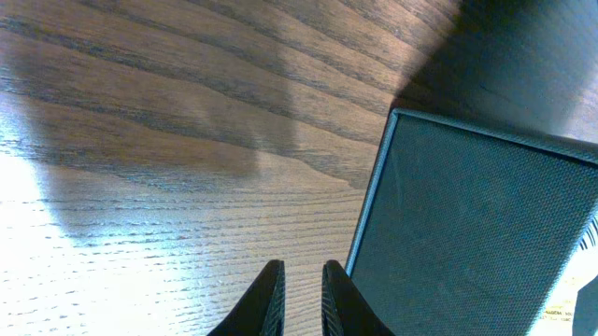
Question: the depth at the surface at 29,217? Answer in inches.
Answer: 3 in

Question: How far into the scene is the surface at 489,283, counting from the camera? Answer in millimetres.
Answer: 106 mm

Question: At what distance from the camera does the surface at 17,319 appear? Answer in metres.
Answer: 0.09 m

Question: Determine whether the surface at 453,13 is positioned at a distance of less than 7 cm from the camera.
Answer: no

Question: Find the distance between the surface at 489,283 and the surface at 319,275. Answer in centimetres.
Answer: 8 cm

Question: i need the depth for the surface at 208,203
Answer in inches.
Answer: 4 in

